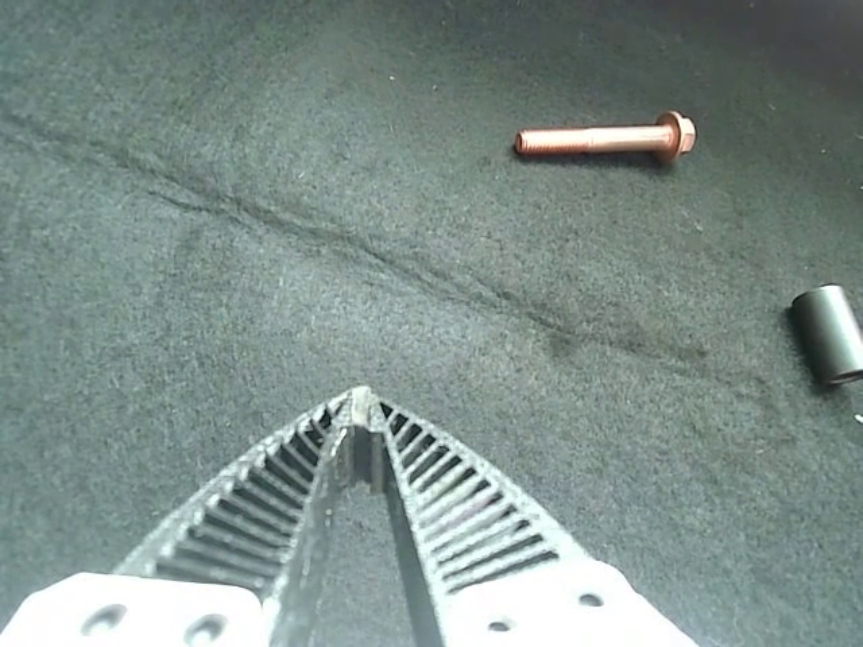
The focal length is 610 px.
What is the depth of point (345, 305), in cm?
18.9
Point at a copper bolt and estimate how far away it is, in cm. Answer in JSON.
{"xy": [603, 138], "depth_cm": 23.3}
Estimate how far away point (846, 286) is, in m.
0.247
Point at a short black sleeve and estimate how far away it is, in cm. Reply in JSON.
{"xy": [829, 333], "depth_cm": 22.3}
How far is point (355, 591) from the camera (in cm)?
15.8
